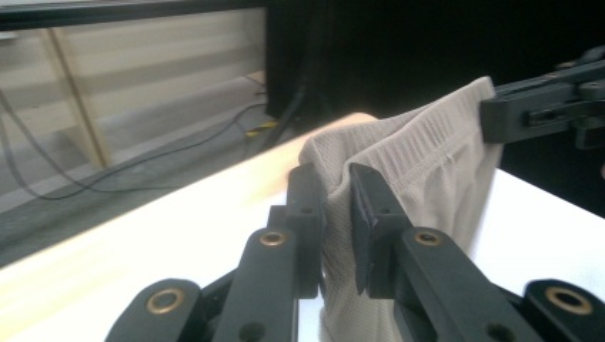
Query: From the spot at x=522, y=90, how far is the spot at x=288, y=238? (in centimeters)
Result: 15.8
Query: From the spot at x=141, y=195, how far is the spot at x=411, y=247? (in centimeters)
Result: 140.9
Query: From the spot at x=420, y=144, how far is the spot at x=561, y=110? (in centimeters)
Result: 8.4
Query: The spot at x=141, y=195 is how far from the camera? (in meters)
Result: 1.288
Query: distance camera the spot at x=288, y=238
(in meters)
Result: 0.070
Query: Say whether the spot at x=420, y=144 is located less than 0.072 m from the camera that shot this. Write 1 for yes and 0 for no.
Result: 0
